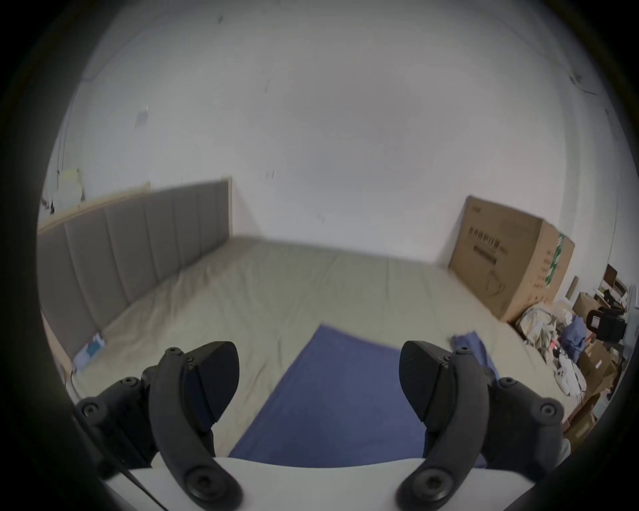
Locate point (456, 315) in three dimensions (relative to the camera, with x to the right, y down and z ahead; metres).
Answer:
(0.557, 0.245, 0.619)

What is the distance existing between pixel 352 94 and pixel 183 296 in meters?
1.283

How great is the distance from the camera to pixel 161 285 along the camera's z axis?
1.898 ft

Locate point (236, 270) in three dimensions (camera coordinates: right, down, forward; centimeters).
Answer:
(-36.8, 6.5, 77.4)

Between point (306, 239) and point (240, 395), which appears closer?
point (240, 395)

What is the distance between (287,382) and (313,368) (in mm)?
73

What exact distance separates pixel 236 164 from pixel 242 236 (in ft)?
1.560

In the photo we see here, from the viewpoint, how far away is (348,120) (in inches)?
34.37

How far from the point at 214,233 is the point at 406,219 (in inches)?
44.43

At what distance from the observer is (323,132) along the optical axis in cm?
91.6

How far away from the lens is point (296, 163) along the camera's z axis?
100.0 cm

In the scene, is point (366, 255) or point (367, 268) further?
point (366, 255)

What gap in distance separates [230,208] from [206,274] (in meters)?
0.563

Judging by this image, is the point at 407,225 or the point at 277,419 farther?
the point at 407,225

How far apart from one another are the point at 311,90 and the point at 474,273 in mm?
1405

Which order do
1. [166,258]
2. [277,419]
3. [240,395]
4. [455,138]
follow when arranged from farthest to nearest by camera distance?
1. [455,138]
2. [166,258]
3. [240,395]
4. [277,419]

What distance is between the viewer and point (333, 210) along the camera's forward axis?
108.8cm

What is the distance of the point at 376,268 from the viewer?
951 millimetres

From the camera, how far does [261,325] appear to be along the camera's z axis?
1.678 feet

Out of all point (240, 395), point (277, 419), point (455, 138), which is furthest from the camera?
point (455, 138)

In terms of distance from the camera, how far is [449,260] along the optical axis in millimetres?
1125

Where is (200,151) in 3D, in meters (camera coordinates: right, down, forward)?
(-0.820, -0.721, 0.995)

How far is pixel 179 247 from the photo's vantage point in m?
0.689
